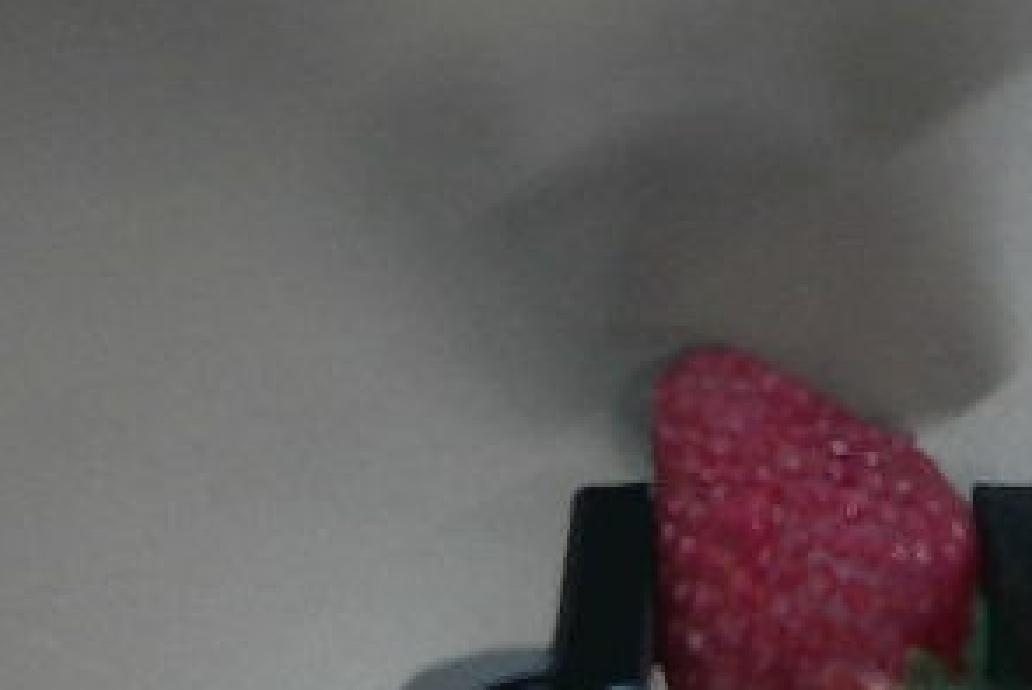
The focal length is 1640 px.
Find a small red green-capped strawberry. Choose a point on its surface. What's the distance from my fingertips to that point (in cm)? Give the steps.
Where the fingertips would meet: at (814, 585), depth ~ 15.9 cm
Small red green-capped strawberry: at (806, 527), depth ~ 14.0 cm
Forward = object depth - fingertip depth = 14.0 - 15.9 = -1.9 cm
Right of the fingertips ~ -0.2 cm
Down from the fingertips ~ -1.0 cm
Distance = sqrt(forward**2 + right**2 + down**2) = sqrt((-1.9)**2 + (-0.2)**2 + (-1.0)**2) = 2.2 cm
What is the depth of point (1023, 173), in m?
0.135
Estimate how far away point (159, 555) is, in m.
0.174
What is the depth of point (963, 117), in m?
0.131
